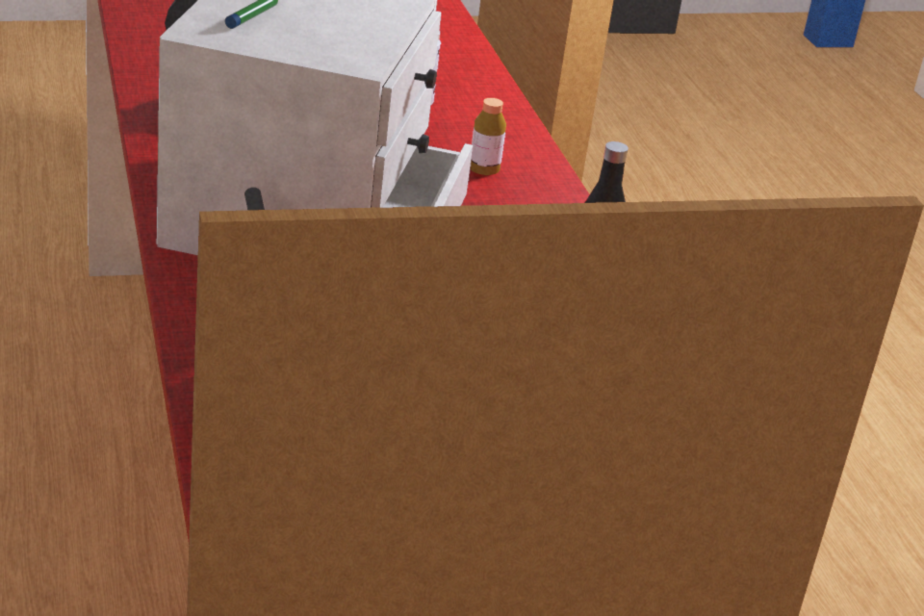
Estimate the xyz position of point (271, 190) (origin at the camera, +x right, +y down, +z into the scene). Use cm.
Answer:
(-25.3, -15.7, 208.9)

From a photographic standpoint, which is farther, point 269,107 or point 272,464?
point 269,107

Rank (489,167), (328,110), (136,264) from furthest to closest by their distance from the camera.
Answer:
(136,264) > (489,167) > (328,110)

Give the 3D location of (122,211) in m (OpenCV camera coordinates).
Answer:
(-0.748, -0.213, 3.462)

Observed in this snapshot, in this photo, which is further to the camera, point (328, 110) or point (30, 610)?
point (30, 610)

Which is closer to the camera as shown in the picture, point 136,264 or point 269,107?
point 269,107

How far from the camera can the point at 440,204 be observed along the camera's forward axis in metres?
2.168

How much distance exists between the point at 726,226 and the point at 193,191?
854 mm

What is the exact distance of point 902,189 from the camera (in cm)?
440.6

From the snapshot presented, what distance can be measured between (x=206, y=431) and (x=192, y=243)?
0.695 m

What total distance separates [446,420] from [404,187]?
33.75 inches

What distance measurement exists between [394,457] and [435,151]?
85.6 centimetres

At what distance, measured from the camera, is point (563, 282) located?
151.8 cm

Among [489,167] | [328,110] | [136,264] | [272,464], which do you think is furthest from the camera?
[136,264]

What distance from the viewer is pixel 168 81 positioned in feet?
6.692

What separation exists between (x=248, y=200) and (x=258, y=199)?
13 millimetres

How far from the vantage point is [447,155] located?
2.345 m

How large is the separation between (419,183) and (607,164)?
1.302 feet

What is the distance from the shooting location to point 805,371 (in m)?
1.660

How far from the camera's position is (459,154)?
234.2 cm

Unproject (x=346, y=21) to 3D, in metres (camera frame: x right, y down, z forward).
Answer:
(-0.156, -0.389, 2.135)

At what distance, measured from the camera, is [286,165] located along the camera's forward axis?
2.066 meters

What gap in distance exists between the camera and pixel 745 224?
1.536 m
